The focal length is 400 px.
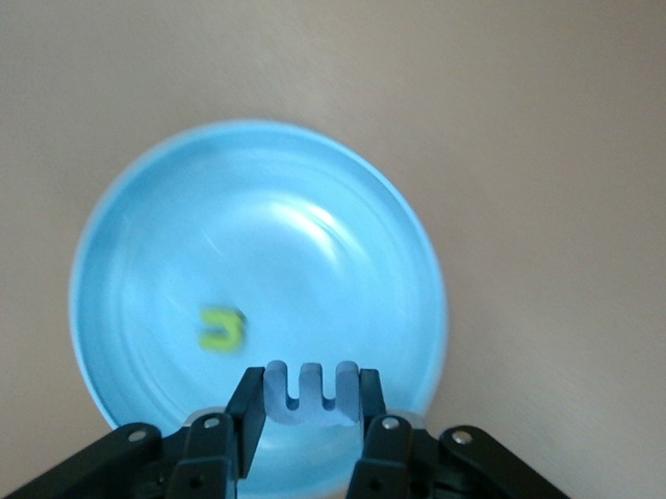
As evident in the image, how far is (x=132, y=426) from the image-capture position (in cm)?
11.1

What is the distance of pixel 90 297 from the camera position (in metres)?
0.223

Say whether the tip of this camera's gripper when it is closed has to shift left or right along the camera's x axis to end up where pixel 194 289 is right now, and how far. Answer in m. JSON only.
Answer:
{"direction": "left", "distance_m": 0.071}

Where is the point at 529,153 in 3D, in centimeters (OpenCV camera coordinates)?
(10.5, -5.5, 21.9)

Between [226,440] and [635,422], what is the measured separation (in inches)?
8.93

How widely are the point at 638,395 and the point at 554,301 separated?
6.8cm

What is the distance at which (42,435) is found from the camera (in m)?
0.249

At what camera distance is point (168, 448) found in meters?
0.112

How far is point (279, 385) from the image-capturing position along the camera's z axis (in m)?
0.150

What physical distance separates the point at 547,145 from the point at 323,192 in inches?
4.93

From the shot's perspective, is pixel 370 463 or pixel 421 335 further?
pixel 421 335

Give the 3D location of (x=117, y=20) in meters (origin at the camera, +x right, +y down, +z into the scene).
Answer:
(-0.130, -0.138, 0.237)

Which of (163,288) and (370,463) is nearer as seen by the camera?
(370,463)

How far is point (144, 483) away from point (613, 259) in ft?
0.779

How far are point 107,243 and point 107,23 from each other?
132 mm

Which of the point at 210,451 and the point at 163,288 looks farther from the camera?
the point at 163,288

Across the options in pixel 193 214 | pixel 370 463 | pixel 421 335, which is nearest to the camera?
pixel 370 463

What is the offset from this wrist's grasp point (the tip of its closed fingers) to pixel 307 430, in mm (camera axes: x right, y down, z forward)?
(-6, 36, 59)

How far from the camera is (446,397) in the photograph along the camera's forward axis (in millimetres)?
227

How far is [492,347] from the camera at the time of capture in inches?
8.83

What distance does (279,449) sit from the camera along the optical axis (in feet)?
0.727

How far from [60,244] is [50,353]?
0.223 ft

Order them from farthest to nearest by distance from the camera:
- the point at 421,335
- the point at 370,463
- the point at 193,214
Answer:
the point at 193,214, the point at 421,335, the point at 370,463

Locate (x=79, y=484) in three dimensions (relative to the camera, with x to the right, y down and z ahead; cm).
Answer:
(-5.8, 5.2, 9.0)

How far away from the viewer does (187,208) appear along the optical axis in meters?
0.227

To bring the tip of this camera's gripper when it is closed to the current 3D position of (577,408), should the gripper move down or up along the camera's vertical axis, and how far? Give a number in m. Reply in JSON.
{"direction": "down", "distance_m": 0.023}

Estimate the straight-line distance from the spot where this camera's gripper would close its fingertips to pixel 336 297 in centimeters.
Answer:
7.1
